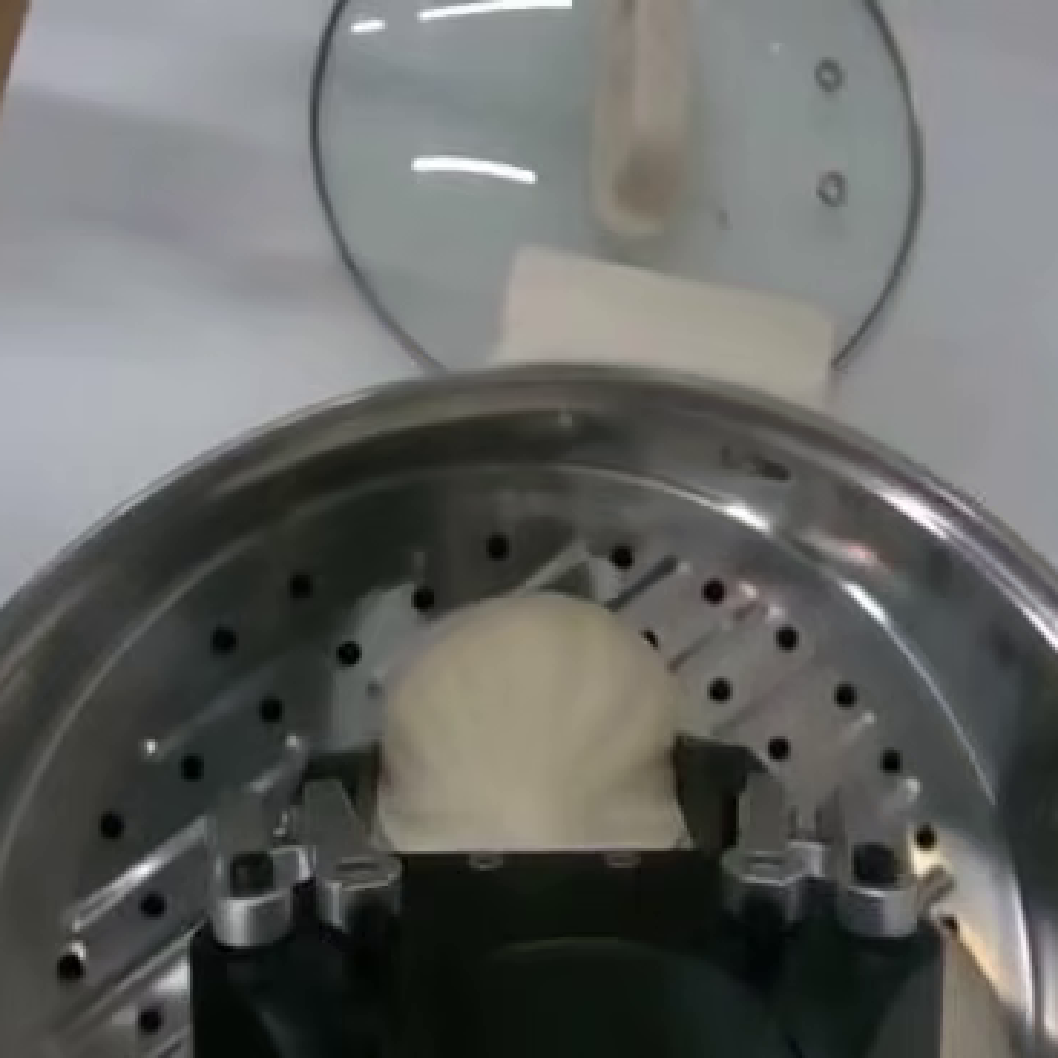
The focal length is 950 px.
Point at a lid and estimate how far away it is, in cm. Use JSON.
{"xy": [682, 136], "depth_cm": 35.5}
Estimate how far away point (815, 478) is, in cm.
20.9
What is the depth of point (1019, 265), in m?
0.446
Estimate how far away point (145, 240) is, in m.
0.419
